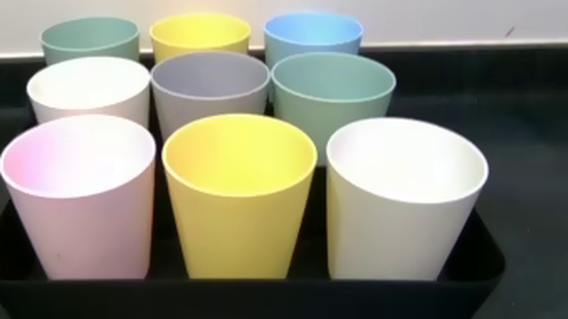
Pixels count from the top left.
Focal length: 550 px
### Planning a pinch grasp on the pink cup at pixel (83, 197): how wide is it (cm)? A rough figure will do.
7

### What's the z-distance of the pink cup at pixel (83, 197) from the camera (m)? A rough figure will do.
0.24

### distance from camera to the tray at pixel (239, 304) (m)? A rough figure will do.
0.28

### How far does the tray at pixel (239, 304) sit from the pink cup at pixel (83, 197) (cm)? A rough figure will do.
10

